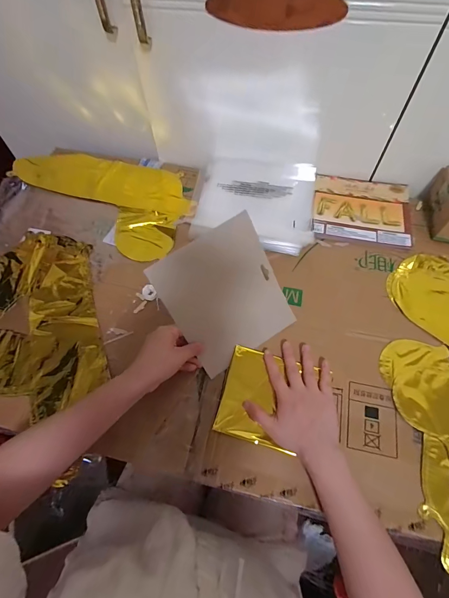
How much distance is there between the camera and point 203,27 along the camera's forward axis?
0.50 meters

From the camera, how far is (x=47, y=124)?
2.762 feet

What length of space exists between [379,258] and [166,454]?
0.48 metres

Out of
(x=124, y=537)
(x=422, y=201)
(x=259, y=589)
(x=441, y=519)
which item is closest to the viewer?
(x=259, y=589)

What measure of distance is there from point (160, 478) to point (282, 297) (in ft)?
1.19

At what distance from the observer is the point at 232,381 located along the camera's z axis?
18.00 inches

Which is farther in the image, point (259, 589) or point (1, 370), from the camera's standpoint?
point (1, 370)

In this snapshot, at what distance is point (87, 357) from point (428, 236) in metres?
0.64

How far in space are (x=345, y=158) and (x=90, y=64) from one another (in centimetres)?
52.4

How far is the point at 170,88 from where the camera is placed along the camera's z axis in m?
0.57

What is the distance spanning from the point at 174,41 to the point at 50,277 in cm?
44.3

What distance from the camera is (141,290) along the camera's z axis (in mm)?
530

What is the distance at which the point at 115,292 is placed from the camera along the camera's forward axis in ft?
1.75

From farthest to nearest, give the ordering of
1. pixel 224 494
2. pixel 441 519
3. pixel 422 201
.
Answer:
pixel 422 201 → pixel 224 494 → pixel 441 519

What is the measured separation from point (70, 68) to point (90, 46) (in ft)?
0.32

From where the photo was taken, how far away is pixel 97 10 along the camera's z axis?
0.50 m

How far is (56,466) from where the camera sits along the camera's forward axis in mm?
349

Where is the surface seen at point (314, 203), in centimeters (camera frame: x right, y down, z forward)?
(17.7, -18.6, 61.7)

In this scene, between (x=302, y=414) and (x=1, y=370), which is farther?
(x=1, y=370)

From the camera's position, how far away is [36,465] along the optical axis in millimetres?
333

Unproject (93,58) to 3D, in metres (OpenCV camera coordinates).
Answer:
(-0.245, -0.450, 0.589)

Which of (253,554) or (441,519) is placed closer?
(441,519)

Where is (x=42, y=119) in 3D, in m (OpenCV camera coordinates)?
(-0.479, -0.473, 0.829)
